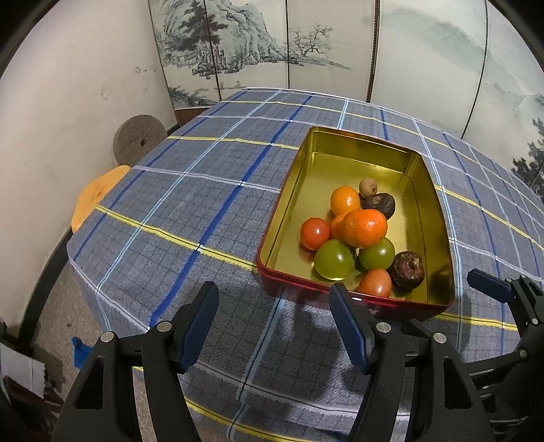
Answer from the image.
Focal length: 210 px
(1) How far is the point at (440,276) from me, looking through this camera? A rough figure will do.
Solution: The point at (440,276) is at a depth of 15 centimetres.
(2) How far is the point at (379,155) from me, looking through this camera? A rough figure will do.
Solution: The point at (379,155) is at a depth of 27 centimetres.
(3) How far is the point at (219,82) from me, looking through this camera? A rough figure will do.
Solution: The point at (219,82) is at a depth of 108 centimetres.
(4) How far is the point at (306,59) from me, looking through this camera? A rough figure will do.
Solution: The point at (306,59) is at a depth of 78 centimetres.
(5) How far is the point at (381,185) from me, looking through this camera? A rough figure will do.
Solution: The point at (381,185) is at a depth of 26 centimetres.
